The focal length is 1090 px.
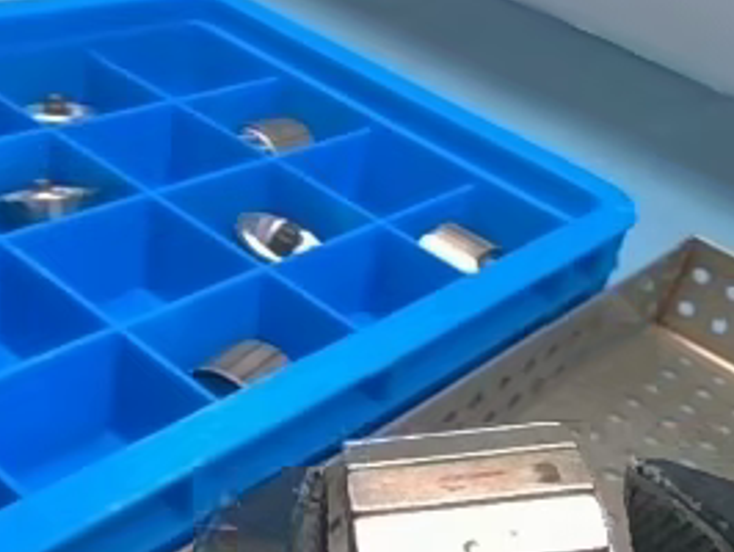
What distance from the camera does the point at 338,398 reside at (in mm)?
283

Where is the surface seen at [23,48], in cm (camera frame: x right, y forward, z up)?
(-13.8, 44.7, 9.1)

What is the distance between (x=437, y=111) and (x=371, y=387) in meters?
0.169

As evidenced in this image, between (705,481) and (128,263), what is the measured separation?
0.307 meters

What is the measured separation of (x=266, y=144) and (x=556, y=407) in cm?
15.9

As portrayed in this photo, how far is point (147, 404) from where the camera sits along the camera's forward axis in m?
0.304

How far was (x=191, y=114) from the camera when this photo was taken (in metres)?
0.432

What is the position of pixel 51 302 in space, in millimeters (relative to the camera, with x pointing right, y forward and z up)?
(-92, 319, -8)

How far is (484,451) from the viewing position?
10.1cm

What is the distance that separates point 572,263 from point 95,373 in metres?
0.162

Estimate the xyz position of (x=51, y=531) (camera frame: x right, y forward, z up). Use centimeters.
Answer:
(-6.3, 21.3, -5.1)

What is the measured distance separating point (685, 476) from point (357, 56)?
0.387m

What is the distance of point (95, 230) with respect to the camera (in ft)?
1.185

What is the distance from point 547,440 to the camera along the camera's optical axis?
102 millimetres

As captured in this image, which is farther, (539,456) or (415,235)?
(415,235)

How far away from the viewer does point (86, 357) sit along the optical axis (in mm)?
299

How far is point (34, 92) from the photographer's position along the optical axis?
17.94 inches

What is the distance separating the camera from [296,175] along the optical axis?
410 millimetres

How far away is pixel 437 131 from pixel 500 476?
0.347m

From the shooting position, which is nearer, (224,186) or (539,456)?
(539,456)
